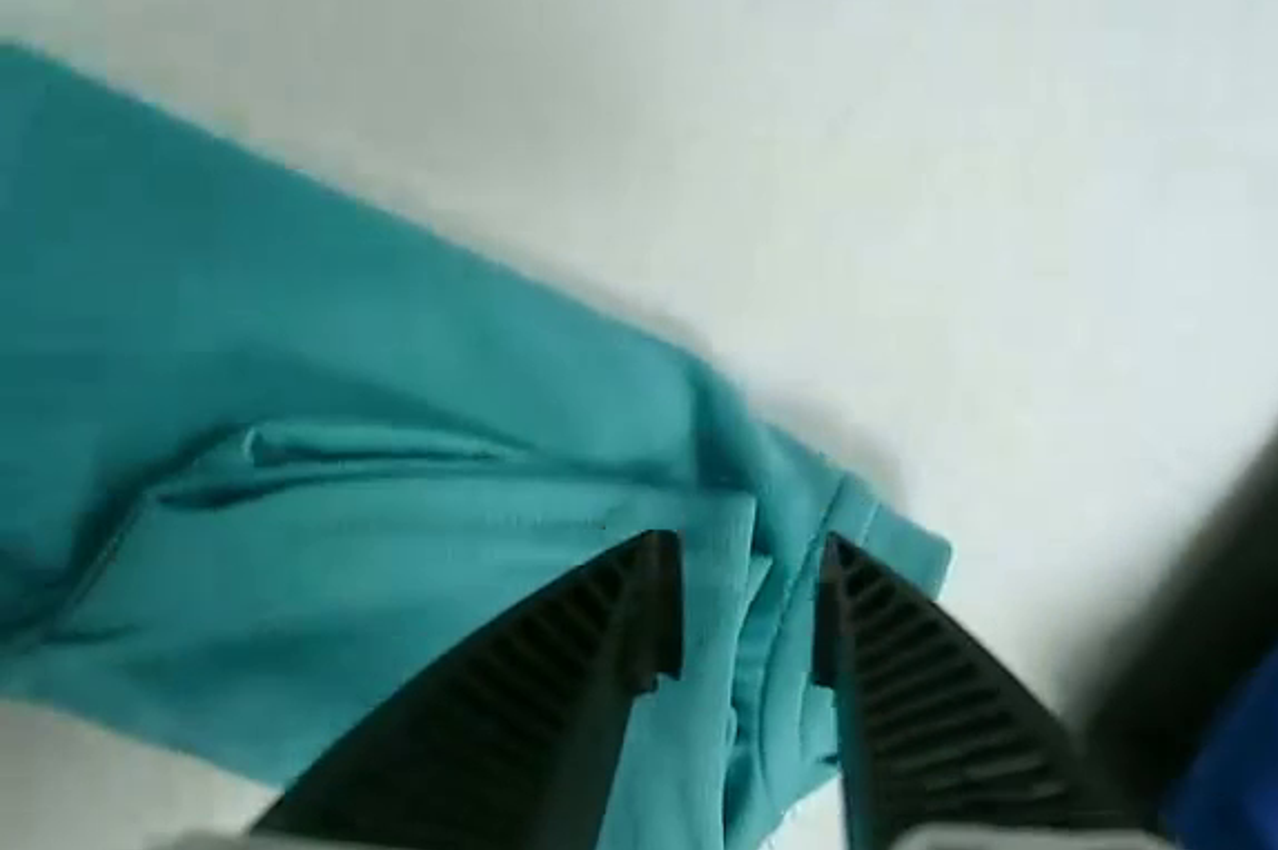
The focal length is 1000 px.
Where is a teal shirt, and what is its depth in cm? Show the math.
Position in the image: (303, 435)
Endpoints: (261, 780), (493, 265)
Span in pixels = sqrt((493 - 261)^2 + (780 - 265)^2) = 565 px
Physical span ≈ 11.1 cm
Depth = focal length * physical span / span in pixels = 1000 * 11.1 / 565 = 19.6 cm
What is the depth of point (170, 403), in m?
0.192
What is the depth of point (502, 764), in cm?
9.1
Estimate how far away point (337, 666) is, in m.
0.197
